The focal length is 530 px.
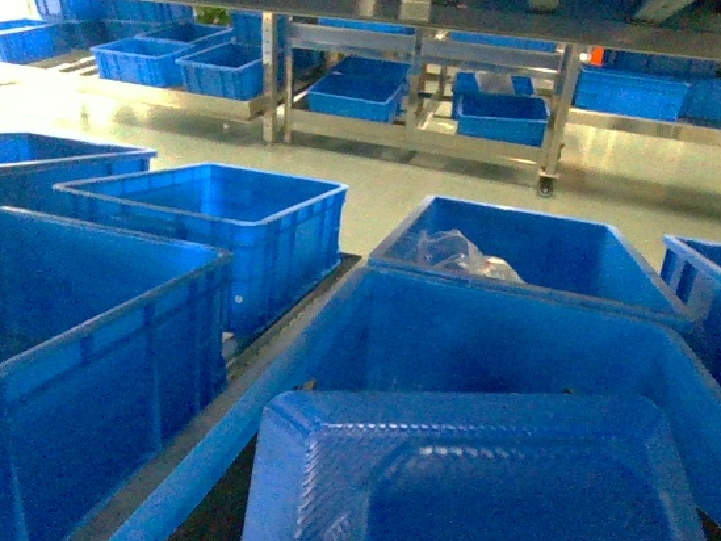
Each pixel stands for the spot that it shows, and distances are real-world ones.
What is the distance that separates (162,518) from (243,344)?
514mm

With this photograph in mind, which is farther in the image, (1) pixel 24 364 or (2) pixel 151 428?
(2) pixel 151 428

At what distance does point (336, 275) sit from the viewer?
1013 millimetres

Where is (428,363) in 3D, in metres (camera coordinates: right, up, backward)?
(0.076, -0.103, -0.583)

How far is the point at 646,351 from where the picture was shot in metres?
0.500

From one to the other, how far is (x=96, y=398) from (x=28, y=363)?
3.02 inches

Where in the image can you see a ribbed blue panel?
(482, 503)

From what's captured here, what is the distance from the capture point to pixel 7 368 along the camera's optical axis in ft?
1.051

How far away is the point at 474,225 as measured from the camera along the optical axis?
99.0 centimetres

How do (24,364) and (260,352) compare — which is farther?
(260,352)

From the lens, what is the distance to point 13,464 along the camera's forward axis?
0.332 meters

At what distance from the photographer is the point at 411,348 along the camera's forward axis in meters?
0.584

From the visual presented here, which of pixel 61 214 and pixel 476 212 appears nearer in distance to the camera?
pixel 61 214

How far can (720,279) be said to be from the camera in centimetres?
66.5

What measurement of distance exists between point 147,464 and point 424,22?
0.743 meters

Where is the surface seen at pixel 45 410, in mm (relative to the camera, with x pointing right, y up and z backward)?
(-203, -91, -350)

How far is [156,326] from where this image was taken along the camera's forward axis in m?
0.455

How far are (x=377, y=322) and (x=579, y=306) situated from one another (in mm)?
212
